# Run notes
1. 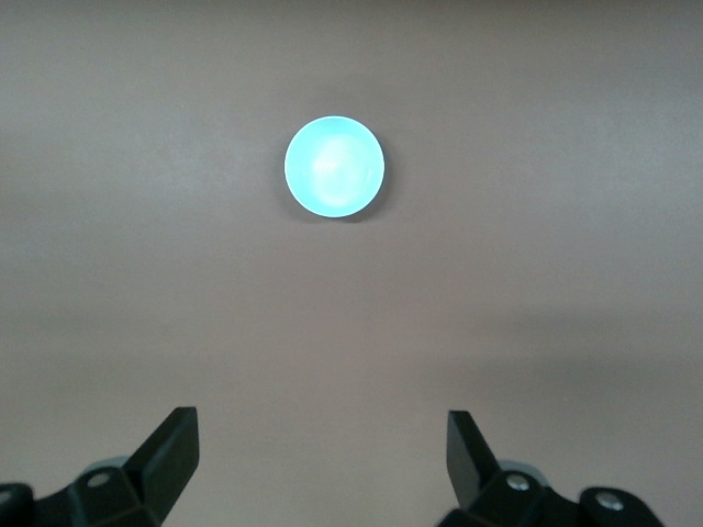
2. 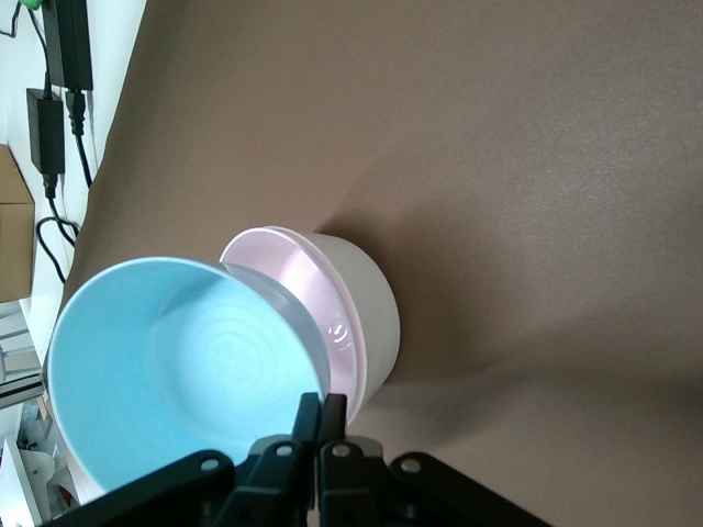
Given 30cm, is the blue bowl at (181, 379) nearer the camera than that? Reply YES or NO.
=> YES
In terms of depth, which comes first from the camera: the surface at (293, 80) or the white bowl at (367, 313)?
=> The white bowl at (367, 313)
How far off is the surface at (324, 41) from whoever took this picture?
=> 23.8cm
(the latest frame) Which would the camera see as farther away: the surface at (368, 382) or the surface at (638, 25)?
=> The surface at (368, 382)
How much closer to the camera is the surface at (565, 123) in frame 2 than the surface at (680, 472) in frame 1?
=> 40.7cm
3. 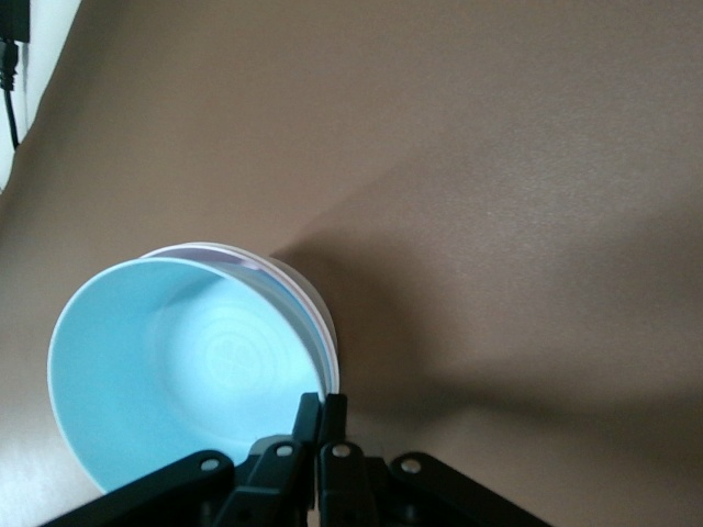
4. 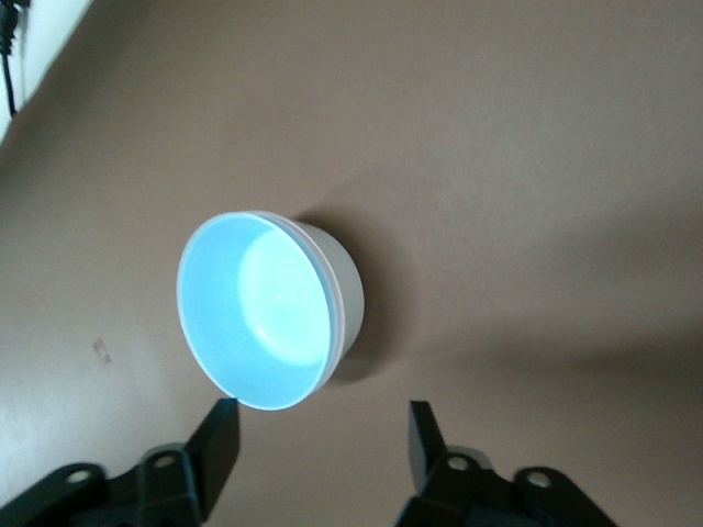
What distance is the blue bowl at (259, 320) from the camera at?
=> 31.3cm
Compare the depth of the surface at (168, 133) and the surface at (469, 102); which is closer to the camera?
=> The surface at (469, 102)
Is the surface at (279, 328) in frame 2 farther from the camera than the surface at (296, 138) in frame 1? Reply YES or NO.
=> NO
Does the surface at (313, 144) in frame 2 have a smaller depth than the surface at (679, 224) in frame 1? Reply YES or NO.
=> YES
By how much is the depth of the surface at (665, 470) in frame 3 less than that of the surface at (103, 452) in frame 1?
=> 47.2cm
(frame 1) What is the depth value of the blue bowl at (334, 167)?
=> 54.6cm
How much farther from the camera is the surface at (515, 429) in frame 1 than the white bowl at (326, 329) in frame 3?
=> 39.4cm
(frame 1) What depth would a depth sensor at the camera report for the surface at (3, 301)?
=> 59.5cm
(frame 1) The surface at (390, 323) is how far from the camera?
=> 56.9cm
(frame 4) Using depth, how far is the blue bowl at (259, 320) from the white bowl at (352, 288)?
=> 9.5cm
